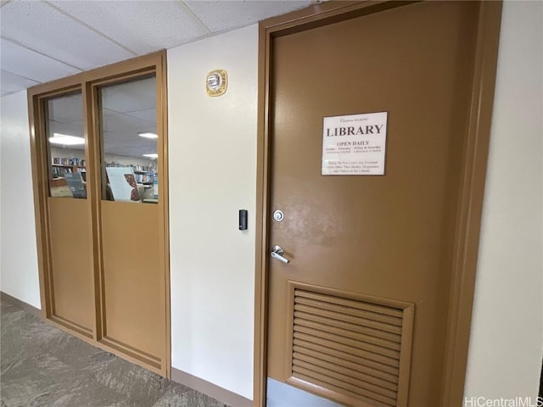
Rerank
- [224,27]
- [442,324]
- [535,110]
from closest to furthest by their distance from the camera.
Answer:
[535,110] → [442,324] → [224,27]

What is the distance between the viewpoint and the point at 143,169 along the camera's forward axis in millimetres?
1774

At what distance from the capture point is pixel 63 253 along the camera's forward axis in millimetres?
2207

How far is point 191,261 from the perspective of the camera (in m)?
1.55

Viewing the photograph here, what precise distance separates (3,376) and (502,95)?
11.0ft

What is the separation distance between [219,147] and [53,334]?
2423 millimetres

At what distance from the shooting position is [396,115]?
1076mm

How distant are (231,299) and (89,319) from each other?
1.60m

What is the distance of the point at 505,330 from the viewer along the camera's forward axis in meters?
0.92

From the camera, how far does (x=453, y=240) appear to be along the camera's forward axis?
1014 millimetres

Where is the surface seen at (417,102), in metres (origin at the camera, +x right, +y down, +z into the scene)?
(0.65, -0.45, 1.04)

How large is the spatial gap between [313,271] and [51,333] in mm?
2584

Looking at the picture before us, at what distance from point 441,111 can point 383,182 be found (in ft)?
1.23

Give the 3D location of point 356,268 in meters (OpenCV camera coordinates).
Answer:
(0.43, 0.33, 1.19)

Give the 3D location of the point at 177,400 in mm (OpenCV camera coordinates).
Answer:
(-607, 1278, 1513)

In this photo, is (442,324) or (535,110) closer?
(535,110)

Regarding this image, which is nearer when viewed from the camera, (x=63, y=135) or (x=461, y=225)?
(x=461, y=225)

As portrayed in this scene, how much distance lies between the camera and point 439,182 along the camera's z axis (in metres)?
1.03

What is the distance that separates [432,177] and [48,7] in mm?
2020

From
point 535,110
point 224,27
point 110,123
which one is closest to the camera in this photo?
point 535,110

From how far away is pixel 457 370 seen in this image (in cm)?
99

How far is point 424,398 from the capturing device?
1112 millimetres
